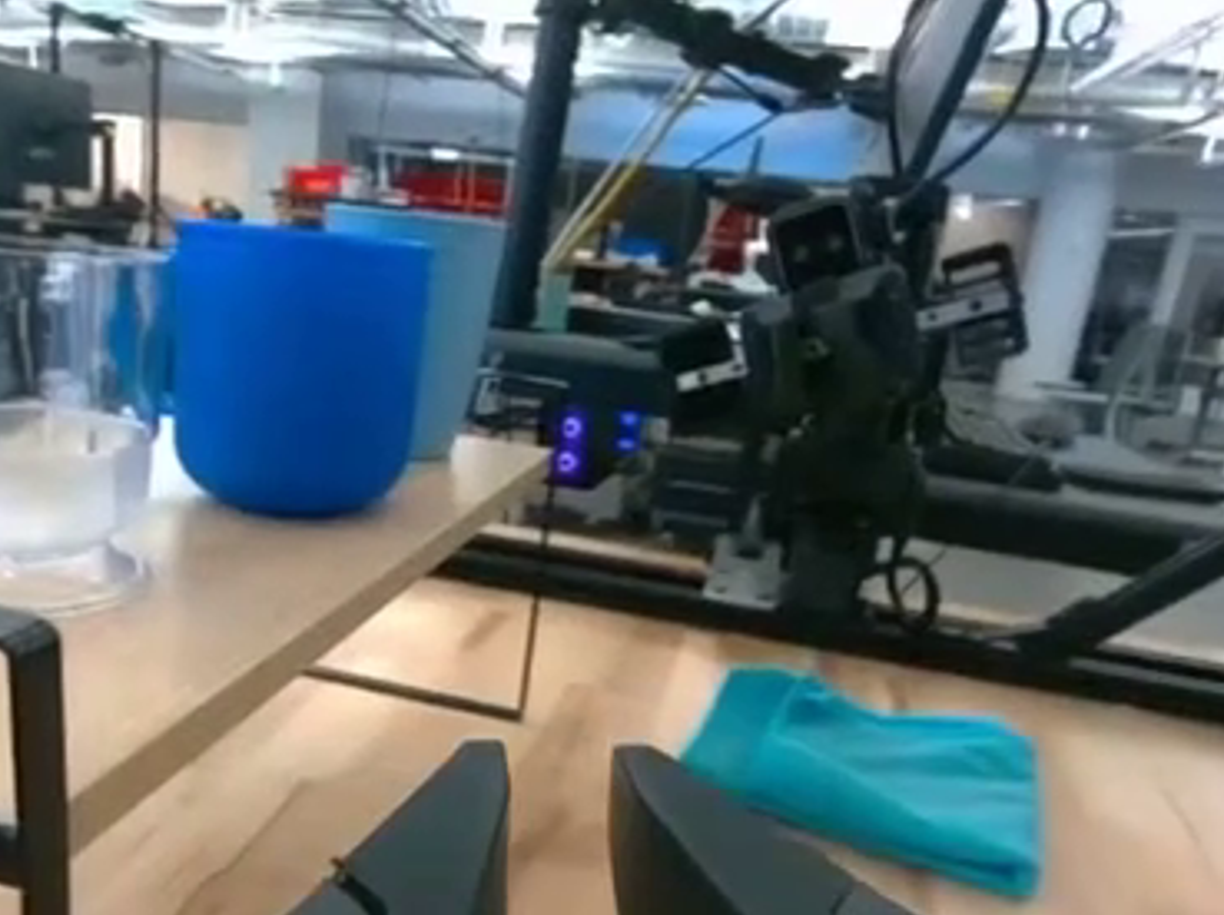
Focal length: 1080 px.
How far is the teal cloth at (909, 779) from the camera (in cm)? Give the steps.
Physical size ~ 18.8 cm
Opposite edges: (707, 716), (1036, 819)
Apparent size = sqrt((1036 - 707)**2 + (819 - 716)**2) = 345 px
Depth = focal length * physical size / apparent size = 1080 * 18.8 / 345 = 58.9 cm
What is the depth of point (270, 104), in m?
4.34
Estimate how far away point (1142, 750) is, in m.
0.71
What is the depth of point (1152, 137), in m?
4.20
